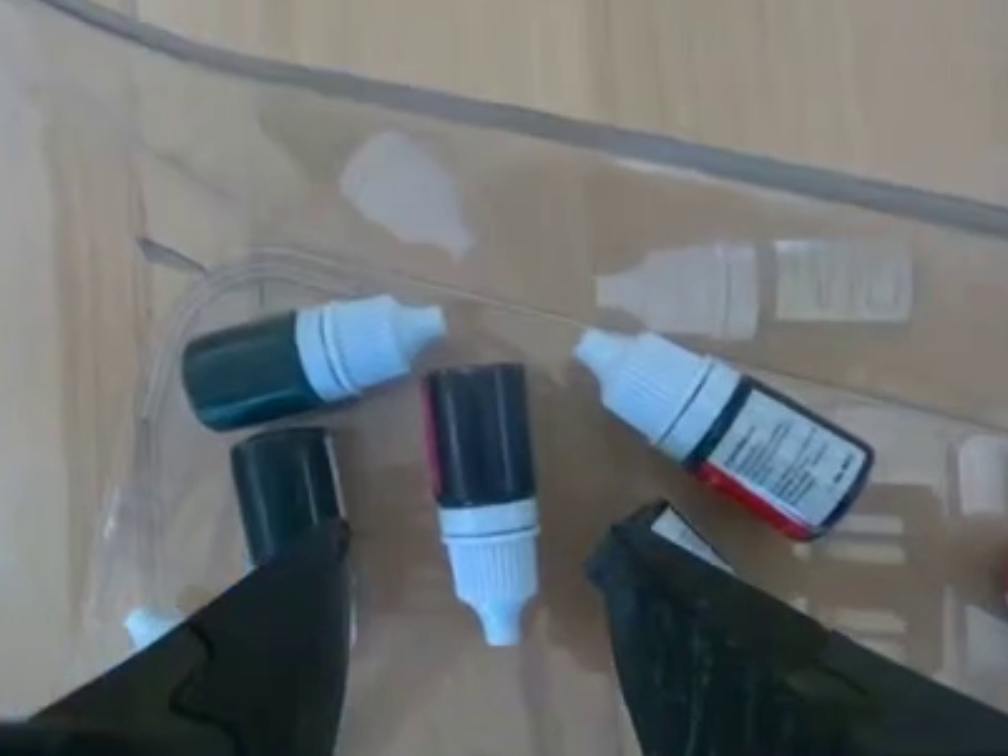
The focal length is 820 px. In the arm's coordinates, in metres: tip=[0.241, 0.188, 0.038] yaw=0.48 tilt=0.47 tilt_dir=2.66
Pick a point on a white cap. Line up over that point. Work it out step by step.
White cap: pixel (491, 561)
Spot straight below the gripper: (517, 547)
Error right in the picture ≈ -0.005 m
Error up in the picture ≈ -0.002 m
Picture right, in the arm's axes = (cos(yaw), sin(yaw)) = (cos(0.48), sin(0.48)) = (0.887, 0.462)
Picture up, in the arm's axes = (-sin(yaw), cos(yaw)) = (-0.462, 0.887)
Move = error right * picture right + error up * picture up = -0.005 * (0.887, 0.462) + (-0.002) * (-0.462, 0.887) = (-0.004, -0.004) m
New position = tip + move = (0.241, 0.188) + (-0.004, -0.004) = (0.237, 0.184) m
Distance to move = sqrt((-0.004)^2 + (-0.004)^2) = 0.006 m
Lined up before the move (within 0.02 m)? 0.006 < 0.02, so yes
